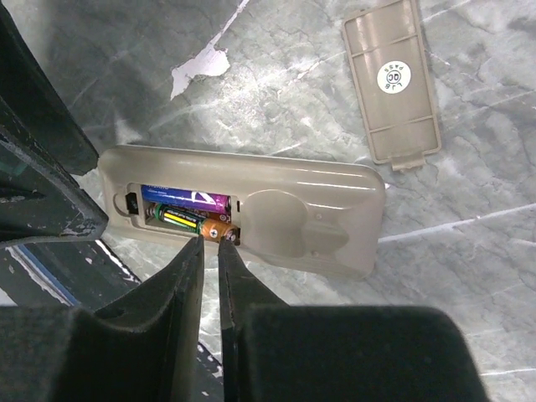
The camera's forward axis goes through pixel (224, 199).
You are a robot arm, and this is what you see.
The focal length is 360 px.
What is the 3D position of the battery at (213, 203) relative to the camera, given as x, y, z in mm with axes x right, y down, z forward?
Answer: (-4, 2, 157)
